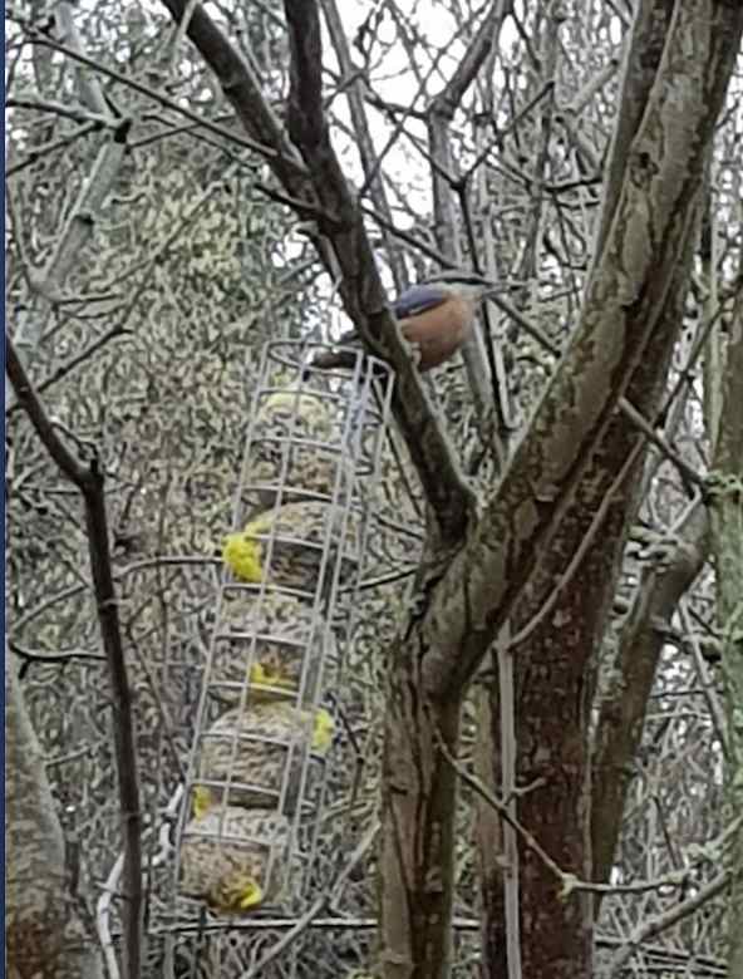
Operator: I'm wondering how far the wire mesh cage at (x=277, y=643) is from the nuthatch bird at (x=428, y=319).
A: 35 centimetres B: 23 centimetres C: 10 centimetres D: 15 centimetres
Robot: B: 23 centimetres
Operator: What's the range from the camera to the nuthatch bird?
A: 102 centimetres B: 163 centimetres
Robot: B: 163 centimetres
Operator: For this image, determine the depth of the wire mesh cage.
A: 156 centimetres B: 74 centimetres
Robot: A: 156 centimetres
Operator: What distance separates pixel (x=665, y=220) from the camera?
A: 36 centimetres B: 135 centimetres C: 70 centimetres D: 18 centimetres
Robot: B: 135 centimetres
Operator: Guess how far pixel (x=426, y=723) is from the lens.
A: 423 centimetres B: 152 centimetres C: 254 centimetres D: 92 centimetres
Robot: B: 152 centimetres
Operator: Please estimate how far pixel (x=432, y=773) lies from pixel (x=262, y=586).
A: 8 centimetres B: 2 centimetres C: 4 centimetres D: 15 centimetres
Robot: D: 15 centimetres
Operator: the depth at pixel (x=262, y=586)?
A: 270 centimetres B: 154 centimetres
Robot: B: 154 centimetres
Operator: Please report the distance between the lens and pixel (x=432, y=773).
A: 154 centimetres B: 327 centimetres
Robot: A: 154 centimetres
